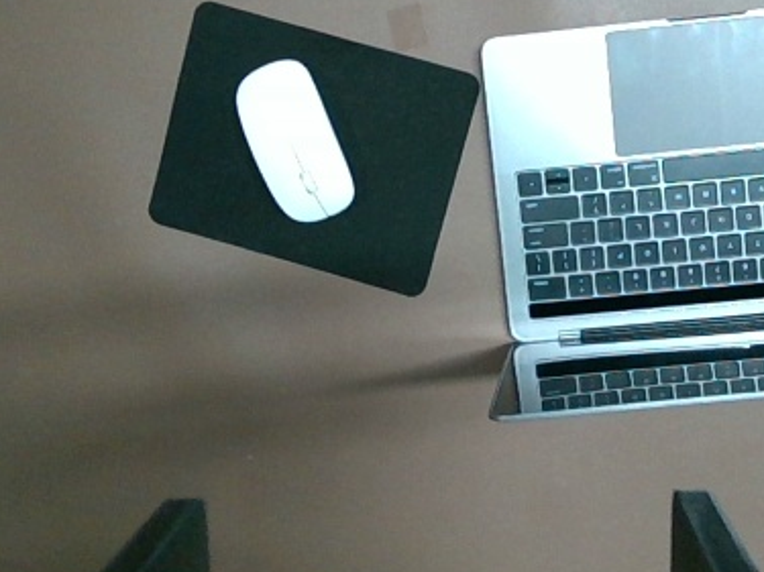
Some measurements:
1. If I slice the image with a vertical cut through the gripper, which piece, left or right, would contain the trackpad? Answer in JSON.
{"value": "right"}
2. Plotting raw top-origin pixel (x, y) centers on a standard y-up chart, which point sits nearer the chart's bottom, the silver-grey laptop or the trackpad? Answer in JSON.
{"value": "the trackpad"}
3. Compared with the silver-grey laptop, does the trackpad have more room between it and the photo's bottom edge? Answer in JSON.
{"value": "yes"}
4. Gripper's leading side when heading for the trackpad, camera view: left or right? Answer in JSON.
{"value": "right"}
